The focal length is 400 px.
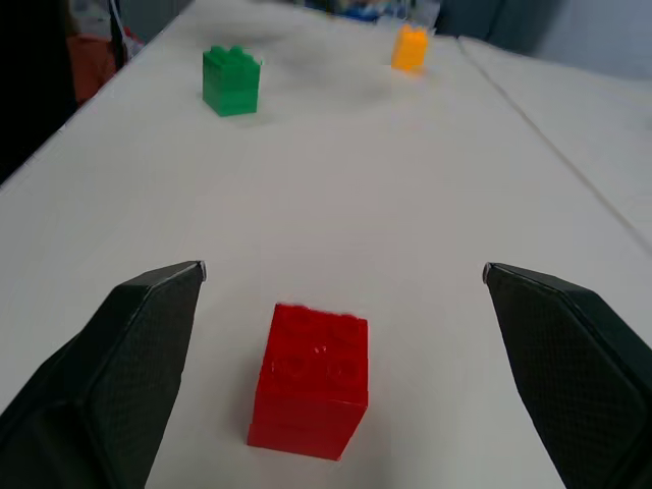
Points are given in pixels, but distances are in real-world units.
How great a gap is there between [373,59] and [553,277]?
461 millimetres

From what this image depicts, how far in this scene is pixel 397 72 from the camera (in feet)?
1.525

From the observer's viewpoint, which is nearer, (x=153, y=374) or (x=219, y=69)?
(x=153, y=374)

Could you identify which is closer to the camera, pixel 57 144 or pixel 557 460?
pixel 557 460

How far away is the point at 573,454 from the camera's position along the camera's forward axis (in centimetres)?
6.7

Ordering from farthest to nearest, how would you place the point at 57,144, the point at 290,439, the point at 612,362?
the point at 57,144 → the point at 290,439 → the point at 612,362

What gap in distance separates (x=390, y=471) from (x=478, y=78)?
0.510 m

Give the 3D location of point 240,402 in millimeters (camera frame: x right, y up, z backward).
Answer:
(-28, -57, -142)

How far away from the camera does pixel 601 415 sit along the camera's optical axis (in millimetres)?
62

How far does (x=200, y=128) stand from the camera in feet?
0.926

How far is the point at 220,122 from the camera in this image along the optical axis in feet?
0.966

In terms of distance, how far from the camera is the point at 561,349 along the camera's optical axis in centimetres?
7.1

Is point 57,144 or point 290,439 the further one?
point 57,144

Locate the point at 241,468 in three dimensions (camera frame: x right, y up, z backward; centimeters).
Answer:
(-2.5, -7.3, -12.8)

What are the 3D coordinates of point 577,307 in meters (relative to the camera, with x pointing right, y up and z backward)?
(0.045, -0.011, -0.069)

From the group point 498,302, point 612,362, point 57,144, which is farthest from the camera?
point 57,144

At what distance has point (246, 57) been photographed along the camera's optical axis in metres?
0.288

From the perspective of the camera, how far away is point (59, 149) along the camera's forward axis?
0.763ft

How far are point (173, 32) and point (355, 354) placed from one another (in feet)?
1.388

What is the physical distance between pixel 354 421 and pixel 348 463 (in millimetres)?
30

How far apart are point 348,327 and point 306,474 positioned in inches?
2.00

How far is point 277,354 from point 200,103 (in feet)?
0.819

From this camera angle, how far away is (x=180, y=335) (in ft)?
0.282
